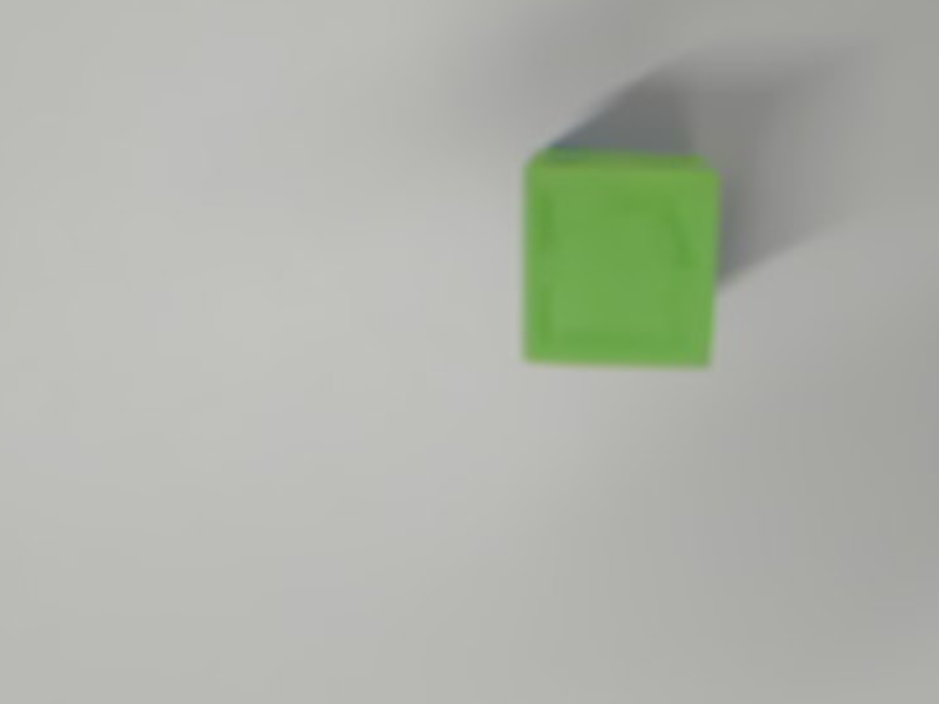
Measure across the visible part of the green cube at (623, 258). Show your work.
Physical size ~ 5.2 cm
Opposite edges: (527, 256), (716, 260)
Size in the image = sqrt((716 - 527)**2 + (260 - 256)**2) = 189 px
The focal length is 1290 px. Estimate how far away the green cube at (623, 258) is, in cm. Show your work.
Distance = focal length * physical size / size in the image = 1290 * 5.2 / 189 = 35.5 cm
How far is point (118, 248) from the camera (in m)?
0.46
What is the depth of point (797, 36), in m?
0.44
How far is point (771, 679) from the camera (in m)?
0.51
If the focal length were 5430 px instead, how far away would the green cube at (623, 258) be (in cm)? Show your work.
Distance = focal length * physical size / size in the image = 5430 * 5.2 / 189 = 149.4 cm
